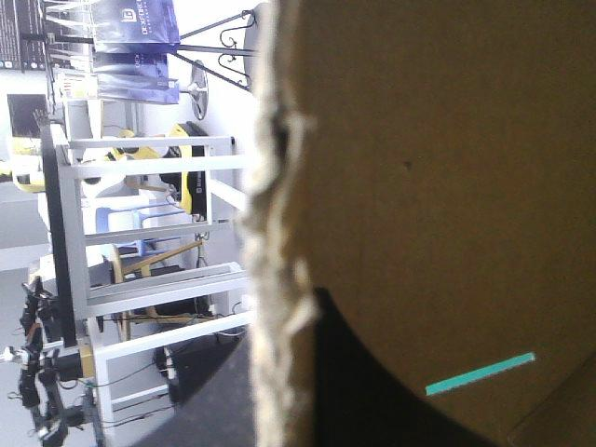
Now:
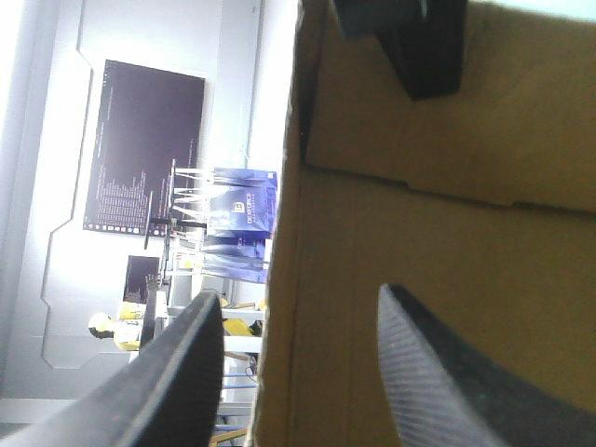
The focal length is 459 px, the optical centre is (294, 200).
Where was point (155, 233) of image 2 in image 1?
[33, 66]
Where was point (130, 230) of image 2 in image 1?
[2, 64]
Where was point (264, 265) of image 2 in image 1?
[170, 83]
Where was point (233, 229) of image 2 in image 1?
[127, 42]
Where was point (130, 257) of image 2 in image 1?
[10, 96]
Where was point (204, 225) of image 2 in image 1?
[90, 41]
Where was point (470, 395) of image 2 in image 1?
on the gripper
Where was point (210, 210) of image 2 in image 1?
[94, 20]
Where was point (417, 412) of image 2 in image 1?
on the gripper
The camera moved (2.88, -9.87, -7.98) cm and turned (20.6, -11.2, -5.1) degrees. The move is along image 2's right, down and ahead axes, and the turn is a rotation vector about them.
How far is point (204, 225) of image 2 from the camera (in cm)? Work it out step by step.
Match in image 1: (90, 41)
Lens distortion: small
Without the rotation = (90, 41) rotated by (-20.6, 11.2, 5.1) degrees = (205, 205)
Parallax in y = 205 − 225 = -20 px
Pixels from centre = 205 − 200 = 5 px
Depth = (focal length × move down − pixels from centre × move ahead) / parallax = (459 × (-9.87) − 5 × (-7.98)) / (-20) = (-4530.33 − (-39.9)) / (-20) = -4490.43 / (-20) = 224.5 cm
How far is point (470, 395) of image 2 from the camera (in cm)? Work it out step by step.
Match in image 1: it moves with the camera, so can't triangulate
Depth ≈ 7.0 cm
